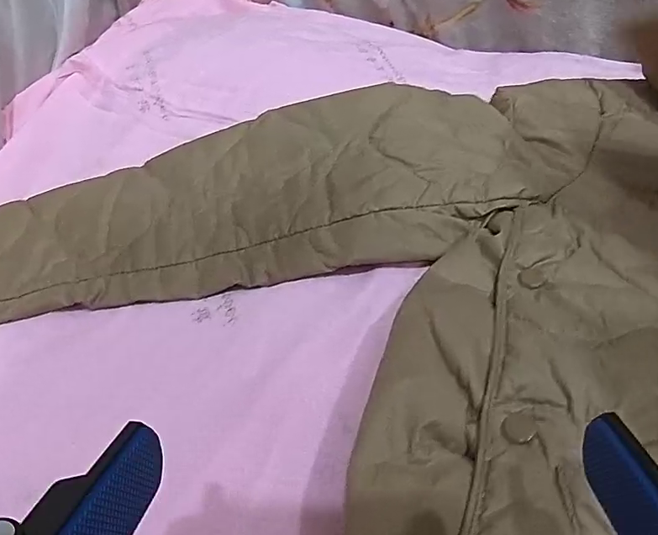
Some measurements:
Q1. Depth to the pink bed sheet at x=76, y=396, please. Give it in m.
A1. 0.232 metres

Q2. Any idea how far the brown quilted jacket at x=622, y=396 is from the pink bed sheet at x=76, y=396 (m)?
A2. 0.248 metres

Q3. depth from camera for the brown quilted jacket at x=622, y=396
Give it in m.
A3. 0.172 metres

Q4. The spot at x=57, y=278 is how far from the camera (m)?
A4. 0.291 metres

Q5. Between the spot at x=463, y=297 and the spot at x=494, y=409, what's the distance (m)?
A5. 0.062 metres

